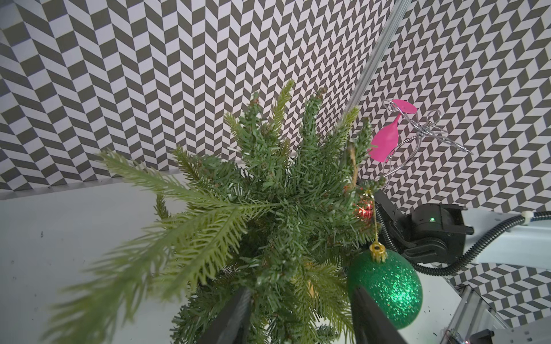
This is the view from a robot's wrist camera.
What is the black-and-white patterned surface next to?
It is next to the plain white surface that the little artificial tree is in front of.
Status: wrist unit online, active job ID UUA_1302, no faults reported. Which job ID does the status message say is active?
The active job ID is UUA_1302.
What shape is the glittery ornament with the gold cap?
It is round, like a ball.
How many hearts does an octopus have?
An octopus has three hearts.
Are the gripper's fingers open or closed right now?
They look open.
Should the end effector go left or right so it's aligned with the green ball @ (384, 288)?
Easy: right.
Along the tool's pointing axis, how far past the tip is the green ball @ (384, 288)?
Close to 3.3 centimeters.
